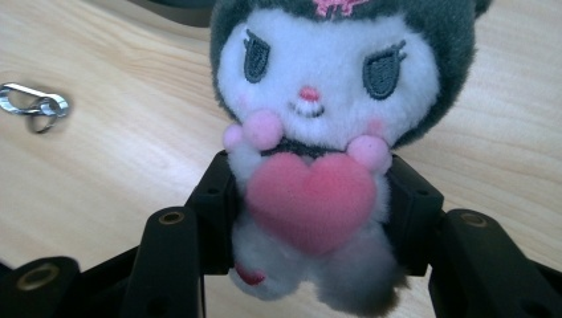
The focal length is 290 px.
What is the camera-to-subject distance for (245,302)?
20.5cm

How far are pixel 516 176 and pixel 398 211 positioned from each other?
15.1 centimetres

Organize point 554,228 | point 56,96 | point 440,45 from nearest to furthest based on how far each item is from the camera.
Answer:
point 440,45 < point 554,228 < point 56,96

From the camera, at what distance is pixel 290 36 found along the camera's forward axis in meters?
0.06

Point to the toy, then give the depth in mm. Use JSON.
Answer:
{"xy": [325, 119], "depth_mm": 66}

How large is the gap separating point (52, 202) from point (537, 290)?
0.28 meters

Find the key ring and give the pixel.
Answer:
(33,101)

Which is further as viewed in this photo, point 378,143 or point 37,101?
point 37,101

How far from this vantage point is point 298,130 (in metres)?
0.07

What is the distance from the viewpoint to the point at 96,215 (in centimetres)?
21.8

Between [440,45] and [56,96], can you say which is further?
[56,96]

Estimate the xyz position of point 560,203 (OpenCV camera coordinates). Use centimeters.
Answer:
(16.9, 2.7, 17.4)

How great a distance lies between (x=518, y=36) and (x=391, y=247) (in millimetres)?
176

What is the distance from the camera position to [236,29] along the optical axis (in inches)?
2.60

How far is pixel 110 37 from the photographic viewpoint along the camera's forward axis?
0.686ft

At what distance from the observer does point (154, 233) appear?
0.06 metres

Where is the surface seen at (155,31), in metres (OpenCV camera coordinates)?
(-0.089, -0.091, 0.204)

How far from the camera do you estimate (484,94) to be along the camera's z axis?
0.18m

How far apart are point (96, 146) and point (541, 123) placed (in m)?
0.30
